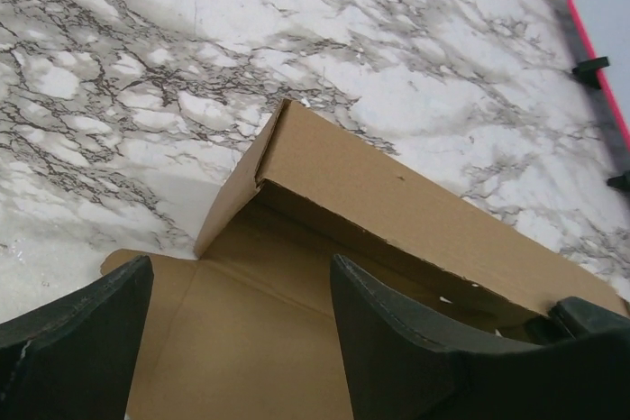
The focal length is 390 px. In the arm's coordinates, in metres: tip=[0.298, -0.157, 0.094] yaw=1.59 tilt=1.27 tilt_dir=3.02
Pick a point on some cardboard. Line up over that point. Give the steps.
Cardboard: pixel (240, 365)
Spot straight below the gripper: (185, 296)
Error right in the picture ≈ 0.033 m
Error up in the picture ≈ -0.037 m
Picture right, in the arm's axes = (cos(yaw), sin(yaw)) = (cos(1.59), sin(1.59)) = (-0.019, 1.000)
Picture up, in the arm's axes = (-sin(yaw), cos(yaw)) = (-1.000, -0.019)
Move = error right · picture right + error up · picture up = 0.033 · (-0.019, 1.000) + (-0.037) · (-1.000, -0.019) = (0.036, 0.034) m
New position = tip + move = (0.298, -0.157) + (0.036, 0.034) = (0.334, -0.123) m
Distance to move = √(0.036² + 0.034²) = 0.050 m
Lined up before moving (within 0.02 m)? 0.050 ≥ 0.02, so no
